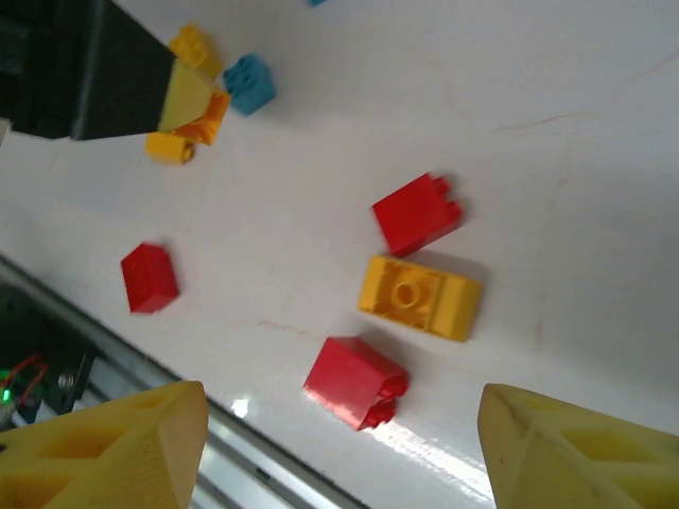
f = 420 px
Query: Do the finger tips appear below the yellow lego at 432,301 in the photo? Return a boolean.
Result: True.
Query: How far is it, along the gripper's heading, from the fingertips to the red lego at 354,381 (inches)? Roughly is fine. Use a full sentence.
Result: In the gripper's forward direction, the gap from the tips to the red lego at 354,381 measures 3 in.
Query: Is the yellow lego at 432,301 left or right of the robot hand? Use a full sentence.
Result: With the gripper as reference, the yellow lego at 432,301 sits to the right.
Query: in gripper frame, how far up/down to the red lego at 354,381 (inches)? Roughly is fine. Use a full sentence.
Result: In the end effector's frame, the vertical correction needed to align with the red lego at 354,381 is 3 in down.
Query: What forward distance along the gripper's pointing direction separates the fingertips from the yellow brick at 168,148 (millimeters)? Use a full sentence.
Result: The forward offset of the yellow brick at 168,148 from the gripper's fingertips along the gripper's pointing direction is 266 mm.
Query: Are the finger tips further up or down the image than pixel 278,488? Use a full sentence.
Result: The finger tips are further up in the image.
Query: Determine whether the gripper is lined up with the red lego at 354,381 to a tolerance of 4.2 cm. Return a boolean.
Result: False
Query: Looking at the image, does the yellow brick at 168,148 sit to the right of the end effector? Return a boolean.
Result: False
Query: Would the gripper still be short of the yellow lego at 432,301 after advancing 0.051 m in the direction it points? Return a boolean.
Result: True
